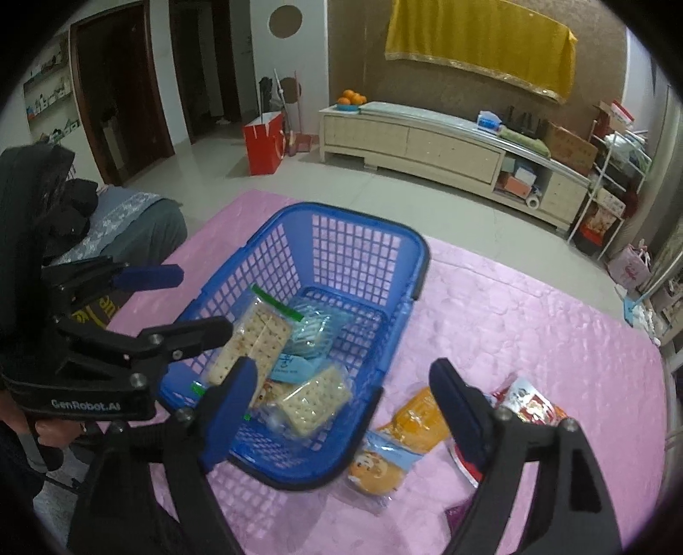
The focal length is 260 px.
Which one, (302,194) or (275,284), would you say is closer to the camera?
(275,284)

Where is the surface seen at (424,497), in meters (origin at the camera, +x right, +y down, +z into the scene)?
(0.084, 0.217, 0.198)

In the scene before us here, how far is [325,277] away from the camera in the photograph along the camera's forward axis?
0.36 metres

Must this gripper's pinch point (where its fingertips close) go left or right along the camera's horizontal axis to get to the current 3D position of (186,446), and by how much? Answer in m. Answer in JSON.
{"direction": "left", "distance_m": 0.047}

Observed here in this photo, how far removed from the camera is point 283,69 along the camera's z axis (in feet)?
4.58

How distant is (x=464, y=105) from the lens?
1210 millimetres

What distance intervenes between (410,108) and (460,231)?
878mm

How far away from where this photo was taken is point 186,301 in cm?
36.0

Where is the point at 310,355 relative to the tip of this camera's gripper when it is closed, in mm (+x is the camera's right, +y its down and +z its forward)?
(-36, 35, 142)

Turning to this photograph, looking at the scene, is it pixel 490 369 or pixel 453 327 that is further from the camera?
pixel 453 327

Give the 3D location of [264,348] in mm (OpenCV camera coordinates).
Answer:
(-79, 59, 249)

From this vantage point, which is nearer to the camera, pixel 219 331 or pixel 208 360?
pixel 219 331

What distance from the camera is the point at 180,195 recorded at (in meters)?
1.45

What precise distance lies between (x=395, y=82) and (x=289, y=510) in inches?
77.19

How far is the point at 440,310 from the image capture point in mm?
351

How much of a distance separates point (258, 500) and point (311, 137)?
83.88 inches

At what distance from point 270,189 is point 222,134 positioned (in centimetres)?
174.4

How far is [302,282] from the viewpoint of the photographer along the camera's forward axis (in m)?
0.36

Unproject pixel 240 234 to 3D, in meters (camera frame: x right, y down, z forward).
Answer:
(-0.194, -0.103, 0.461)

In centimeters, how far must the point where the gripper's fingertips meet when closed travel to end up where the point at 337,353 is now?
18.2

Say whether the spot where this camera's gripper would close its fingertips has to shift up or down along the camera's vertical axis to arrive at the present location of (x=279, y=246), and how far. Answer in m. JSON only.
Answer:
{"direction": "up", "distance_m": 0.087}

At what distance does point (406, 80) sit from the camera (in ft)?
4.09

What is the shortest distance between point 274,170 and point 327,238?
147.0 cm

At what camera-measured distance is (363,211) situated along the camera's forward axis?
123.6 centimetres

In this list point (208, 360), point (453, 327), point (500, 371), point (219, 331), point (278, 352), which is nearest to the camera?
point (219, 331)

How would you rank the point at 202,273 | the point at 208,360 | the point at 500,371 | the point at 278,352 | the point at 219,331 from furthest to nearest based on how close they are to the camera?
the point at 202,273, the point at 500,371, the point at 278,352, the point at 208,360, the point at 219,331

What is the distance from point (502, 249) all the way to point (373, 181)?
0.81m
